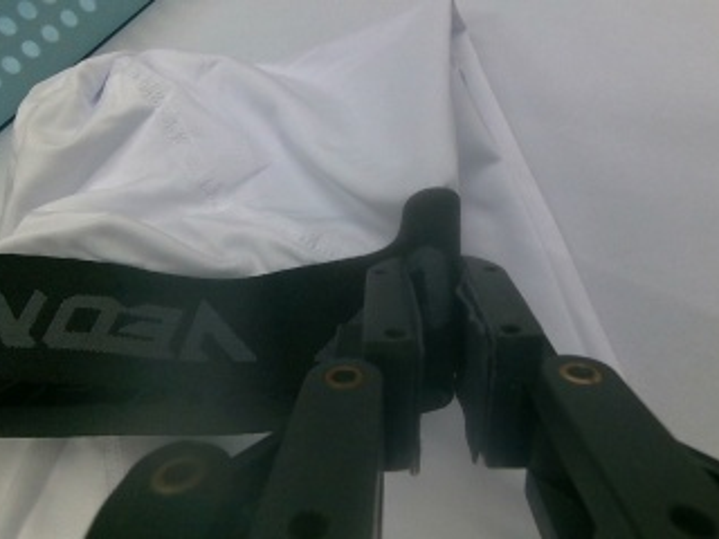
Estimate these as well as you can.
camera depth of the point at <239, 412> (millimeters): 102
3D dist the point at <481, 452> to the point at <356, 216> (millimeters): 96
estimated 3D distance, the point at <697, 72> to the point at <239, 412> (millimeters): 175
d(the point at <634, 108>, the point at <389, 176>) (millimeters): 86
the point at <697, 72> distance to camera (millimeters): 155
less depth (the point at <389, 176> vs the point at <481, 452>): point at <481, 452>
